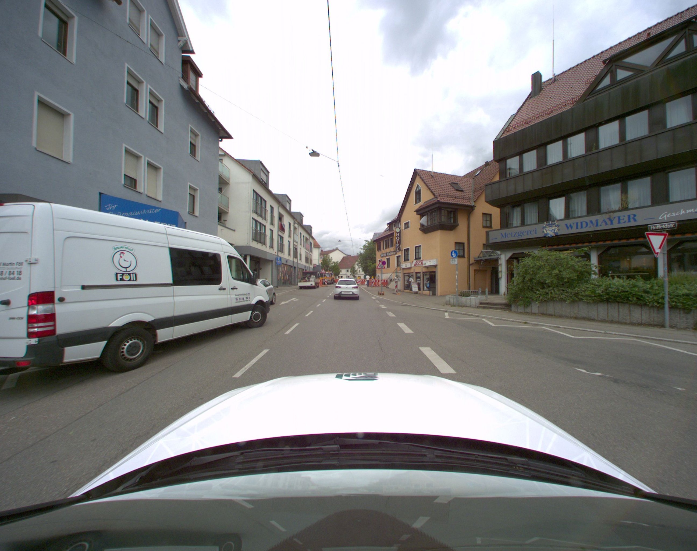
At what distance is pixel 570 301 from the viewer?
32.0ft

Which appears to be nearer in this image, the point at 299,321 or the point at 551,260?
the point at 299,321

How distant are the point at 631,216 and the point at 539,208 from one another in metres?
3.95

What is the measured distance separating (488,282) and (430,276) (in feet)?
21.2

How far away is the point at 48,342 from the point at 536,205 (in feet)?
61.1

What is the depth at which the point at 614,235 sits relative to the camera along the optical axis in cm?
1144

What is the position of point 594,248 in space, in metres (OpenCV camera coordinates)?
(11.22, -1.14, 12.12)

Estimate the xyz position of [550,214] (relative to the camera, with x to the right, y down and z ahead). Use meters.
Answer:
(10.40, -3.09, 13.81)

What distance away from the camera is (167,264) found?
16.8 ft

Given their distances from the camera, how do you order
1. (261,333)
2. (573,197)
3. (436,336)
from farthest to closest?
(573,197) > (261,333) > (436,336)

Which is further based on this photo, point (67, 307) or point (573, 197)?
point (573, 197)

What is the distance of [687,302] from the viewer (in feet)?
24.9

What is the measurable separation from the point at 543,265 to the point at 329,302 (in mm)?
10776

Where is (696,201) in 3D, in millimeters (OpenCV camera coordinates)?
(12482, -2618, 9495)

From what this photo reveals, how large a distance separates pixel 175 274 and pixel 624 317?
43.0 ft

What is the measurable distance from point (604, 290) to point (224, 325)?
1205 cm

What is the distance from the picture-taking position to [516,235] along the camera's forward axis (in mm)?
14349

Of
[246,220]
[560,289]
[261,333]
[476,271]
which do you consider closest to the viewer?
[261,333]

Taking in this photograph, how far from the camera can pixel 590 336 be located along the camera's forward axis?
6.94 metres

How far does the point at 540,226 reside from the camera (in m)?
13.4

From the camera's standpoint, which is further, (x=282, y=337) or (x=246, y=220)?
(x=246, y=220)

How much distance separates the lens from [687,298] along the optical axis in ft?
25.0

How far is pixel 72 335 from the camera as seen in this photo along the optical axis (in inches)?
143
